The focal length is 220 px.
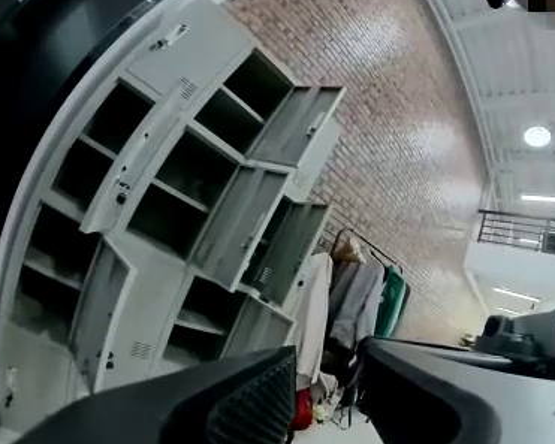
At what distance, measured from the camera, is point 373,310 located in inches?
53.19

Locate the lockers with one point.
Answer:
(186, 207)

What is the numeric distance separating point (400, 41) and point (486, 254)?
4363 millimetres

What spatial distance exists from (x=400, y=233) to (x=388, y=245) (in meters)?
0.259

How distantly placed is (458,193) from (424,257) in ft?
5.444

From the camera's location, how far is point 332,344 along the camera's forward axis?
147.6 centimetres

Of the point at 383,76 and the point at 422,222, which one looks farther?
the point at 422,222

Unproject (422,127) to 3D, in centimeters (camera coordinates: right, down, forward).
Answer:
(173.8, -123.4, 233.7)

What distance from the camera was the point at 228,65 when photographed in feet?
2.700

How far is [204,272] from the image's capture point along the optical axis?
780 millimetres

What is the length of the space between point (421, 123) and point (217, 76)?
254.7 cm

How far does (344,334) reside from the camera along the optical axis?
4.521 feet

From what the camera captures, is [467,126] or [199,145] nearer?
[199,145]

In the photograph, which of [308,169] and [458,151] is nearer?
[308,169]

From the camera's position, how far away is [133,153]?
0.717 metres

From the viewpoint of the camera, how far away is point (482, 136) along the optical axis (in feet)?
12.353

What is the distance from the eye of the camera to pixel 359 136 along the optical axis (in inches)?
71.11

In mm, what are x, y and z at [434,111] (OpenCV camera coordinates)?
(2058, -1601, 2465)
